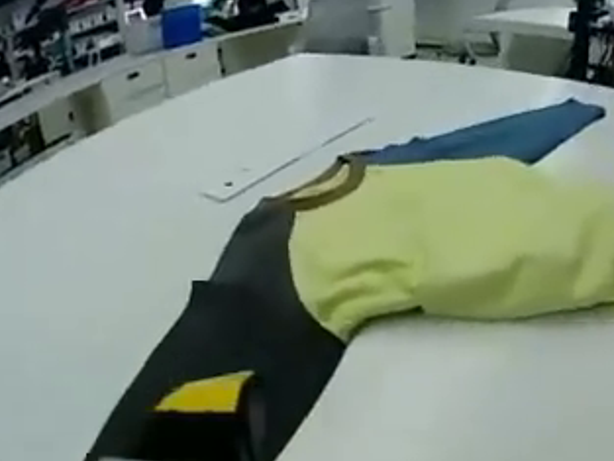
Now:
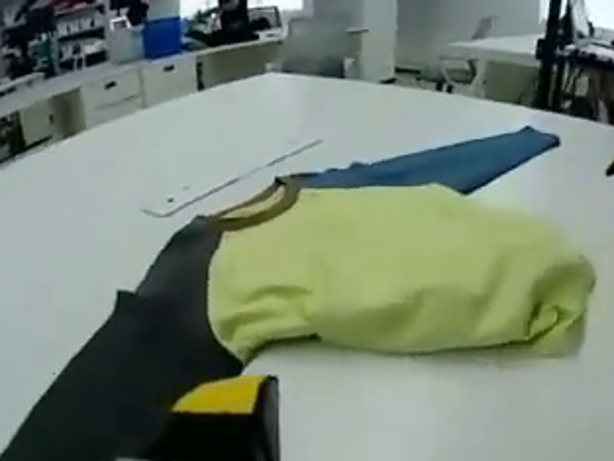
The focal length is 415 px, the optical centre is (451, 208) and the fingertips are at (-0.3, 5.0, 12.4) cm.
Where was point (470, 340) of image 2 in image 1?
[566, 303]
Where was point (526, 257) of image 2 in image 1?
[609, 223]
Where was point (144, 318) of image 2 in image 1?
[225, 306]
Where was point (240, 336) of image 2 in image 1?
[339, 315]
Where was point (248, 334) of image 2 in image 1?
[347, 312]
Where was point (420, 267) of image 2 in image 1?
[509, 236]
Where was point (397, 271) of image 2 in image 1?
[487, 241]
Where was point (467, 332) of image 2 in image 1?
[566, 295]
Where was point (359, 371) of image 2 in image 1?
[462, 340]
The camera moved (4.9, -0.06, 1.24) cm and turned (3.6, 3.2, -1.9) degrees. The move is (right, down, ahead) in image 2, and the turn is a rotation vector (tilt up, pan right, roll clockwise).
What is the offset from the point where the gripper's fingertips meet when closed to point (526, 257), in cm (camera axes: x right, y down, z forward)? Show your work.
Same point in image 1: (609, 223)
Lens distortion: too large to triangulate
Depth ≈ 29.5 cm
Right of the camera = (x - centre x) * depth / focal length = (526 - 451) * 29.5 / 415 = 5.3 cm
Down from the camera = (y - centre y) * depth / focal length = (257 - 208) * 29.5 / 415 = 3.5 cm
Offset = (right, down, depth) - fingertips = (5.3, 3.5, 29.5) - (-0.3, 5.0, 12.4) = (5.6, -1.5, 17.1) cm
Would the fingertips close on that exact spot? no
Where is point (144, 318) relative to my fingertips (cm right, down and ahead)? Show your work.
Same point in image 1: (225, 306)
Lens distortion: too large to triangulate
Depth ≈ 24.4 cm
Right of the camera ≈ -23.5 cm
Down from the camera ≈ 8.4 cm
Offset = (right, down, depth) - fingertips = (-23.5, 8.4, 24.4) - (-0.3, 5.0, 12.4) = (-23.2, 3.4, 12.0) cm
Would the fingertips close on that exact spot? no
